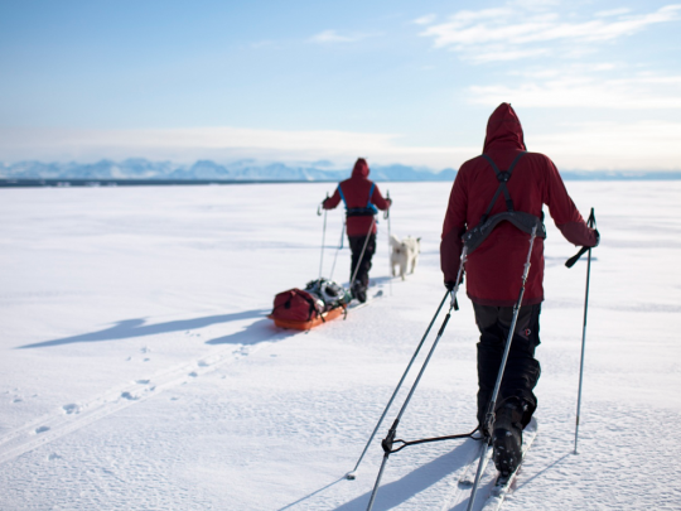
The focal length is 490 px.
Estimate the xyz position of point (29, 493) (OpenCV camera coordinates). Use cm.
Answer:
(-160, 122, 246)

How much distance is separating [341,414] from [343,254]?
7.79 metres

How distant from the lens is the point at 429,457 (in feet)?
8.79

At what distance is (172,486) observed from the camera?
2470 mm

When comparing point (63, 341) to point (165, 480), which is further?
point (63, 341)

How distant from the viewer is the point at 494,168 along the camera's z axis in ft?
7.91

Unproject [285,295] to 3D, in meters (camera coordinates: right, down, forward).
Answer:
(-0.61, 0.44, 5.37)

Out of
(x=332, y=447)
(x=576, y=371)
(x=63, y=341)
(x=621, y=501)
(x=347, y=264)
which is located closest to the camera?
(x=621, y=501)

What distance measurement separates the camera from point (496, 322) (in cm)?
249

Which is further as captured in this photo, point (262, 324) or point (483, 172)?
point (262, 324)

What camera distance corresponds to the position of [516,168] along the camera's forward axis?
2.37 metres

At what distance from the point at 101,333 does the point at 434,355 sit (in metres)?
3.57

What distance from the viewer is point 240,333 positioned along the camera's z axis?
525 centimetres

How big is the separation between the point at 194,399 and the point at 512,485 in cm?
222

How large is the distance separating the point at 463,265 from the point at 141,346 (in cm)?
356

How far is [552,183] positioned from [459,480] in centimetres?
152

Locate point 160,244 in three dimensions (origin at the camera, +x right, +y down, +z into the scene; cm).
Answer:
(-457, -29, 1228)

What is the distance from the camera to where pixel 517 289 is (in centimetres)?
240

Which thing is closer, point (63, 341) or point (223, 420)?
point (223, 420)

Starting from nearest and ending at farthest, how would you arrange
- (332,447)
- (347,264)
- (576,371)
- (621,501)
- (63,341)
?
(621,501) → (332,447) → (576,371) → (63,341) → (347,264)

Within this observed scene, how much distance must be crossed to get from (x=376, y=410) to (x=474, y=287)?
125 centimetres

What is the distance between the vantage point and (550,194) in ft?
7.94

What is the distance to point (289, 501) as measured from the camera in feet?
7.63
